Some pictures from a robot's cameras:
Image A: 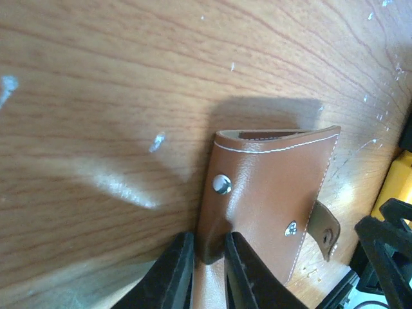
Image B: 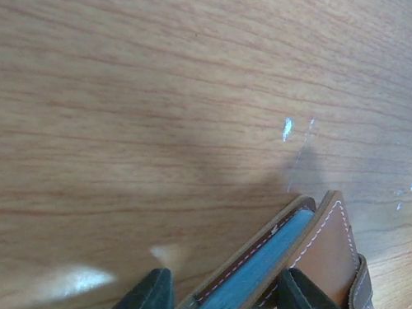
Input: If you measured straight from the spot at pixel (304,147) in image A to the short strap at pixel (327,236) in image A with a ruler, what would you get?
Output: around 2.4 inches
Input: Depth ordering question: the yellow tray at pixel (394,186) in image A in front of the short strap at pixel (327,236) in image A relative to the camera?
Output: no
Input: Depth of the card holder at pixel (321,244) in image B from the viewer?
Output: around 4.2 inches
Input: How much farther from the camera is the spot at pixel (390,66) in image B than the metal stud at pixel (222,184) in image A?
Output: 2.4 inches
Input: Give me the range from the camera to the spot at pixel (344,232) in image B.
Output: around 4.6 inches
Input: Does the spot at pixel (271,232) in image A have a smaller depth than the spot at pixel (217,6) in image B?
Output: no
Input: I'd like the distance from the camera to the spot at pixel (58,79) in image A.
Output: around 2.0 inches
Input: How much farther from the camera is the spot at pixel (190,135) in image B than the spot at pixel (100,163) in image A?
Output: 1.2 inches
